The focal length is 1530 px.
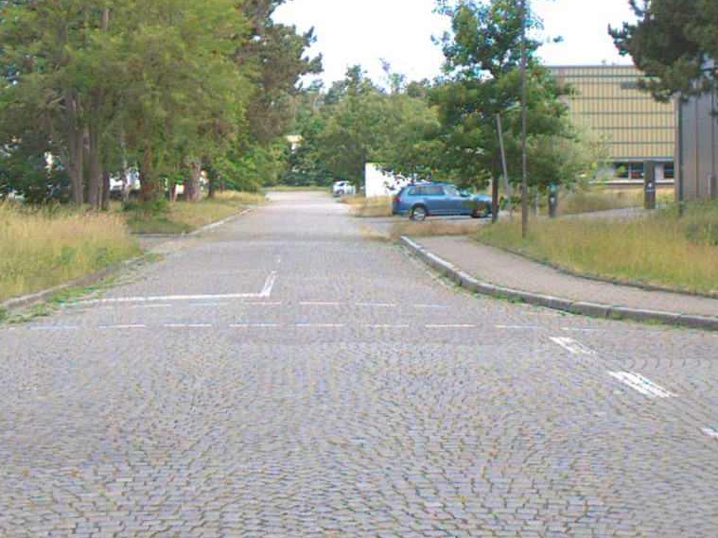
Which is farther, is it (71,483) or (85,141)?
(85,141)

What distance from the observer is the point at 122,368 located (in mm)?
12315

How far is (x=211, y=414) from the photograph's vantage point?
31.8ft

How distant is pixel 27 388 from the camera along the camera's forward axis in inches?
438

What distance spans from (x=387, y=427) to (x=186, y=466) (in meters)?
1.73

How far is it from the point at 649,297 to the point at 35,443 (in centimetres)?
1253

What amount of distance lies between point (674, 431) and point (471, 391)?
214 centimetres

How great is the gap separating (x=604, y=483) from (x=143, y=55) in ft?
126

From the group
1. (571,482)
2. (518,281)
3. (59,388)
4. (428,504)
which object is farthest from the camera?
(518,281)

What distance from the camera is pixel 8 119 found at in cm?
5135

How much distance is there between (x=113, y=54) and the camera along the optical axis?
43.3 metres

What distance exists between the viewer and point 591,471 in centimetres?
789

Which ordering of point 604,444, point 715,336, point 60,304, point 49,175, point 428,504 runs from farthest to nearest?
point 49,175 → point 60,304 → point 715,336 → point 604,444 → point 428,504

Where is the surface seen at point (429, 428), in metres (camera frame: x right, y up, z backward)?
(0.43, -0.92, -9.34)

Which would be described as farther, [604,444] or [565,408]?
[565,408]

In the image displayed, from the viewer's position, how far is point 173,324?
16197 millimetres

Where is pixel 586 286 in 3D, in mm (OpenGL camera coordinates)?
(3148, -232, -21324)

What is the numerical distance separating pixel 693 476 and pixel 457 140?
35.0 m

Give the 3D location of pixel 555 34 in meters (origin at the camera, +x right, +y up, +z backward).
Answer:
(5.55, 6.31, -43.01)

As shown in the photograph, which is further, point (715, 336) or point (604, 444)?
point (715, 336)

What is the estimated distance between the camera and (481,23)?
139 ft

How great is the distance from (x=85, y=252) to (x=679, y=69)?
12306 millimetres

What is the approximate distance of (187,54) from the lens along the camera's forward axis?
142ft
